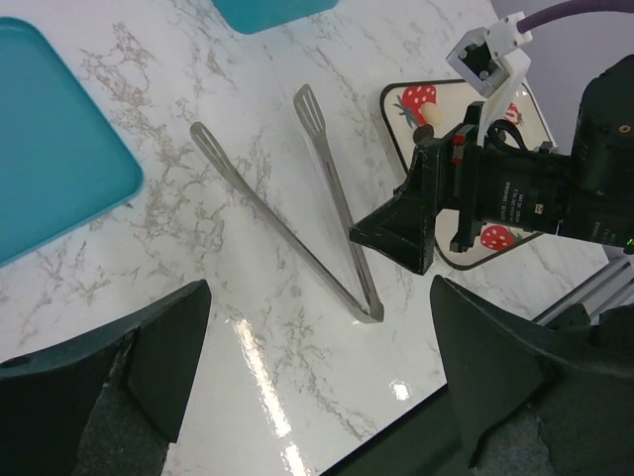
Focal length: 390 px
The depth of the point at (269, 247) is 398 millimetres.
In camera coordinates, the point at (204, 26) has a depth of 427 millimetres.
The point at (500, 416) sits 91 millimetres from the camera.
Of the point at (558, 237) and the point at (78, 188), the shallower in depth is the point at (78, 188).
